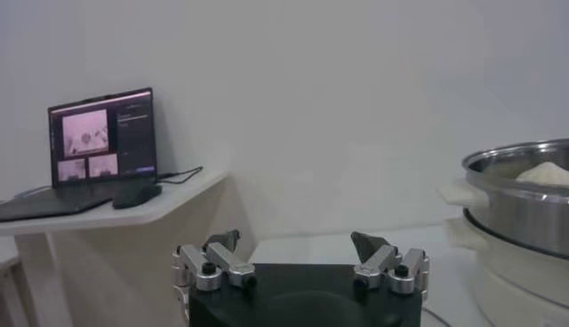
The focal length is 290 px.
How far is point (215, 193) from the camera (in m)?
0.84
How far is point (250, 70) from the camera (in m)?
0.77
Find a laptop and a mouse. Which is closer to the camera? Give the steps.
Laptop: pixel (102, 134), depth ≈ 82.7 cm
Mouse: pixel (136, 194), depth ≈ 55.5 cm
Depths: 55.5 < 82.7
Answer: mouse
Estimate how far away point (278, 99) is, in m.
0.76
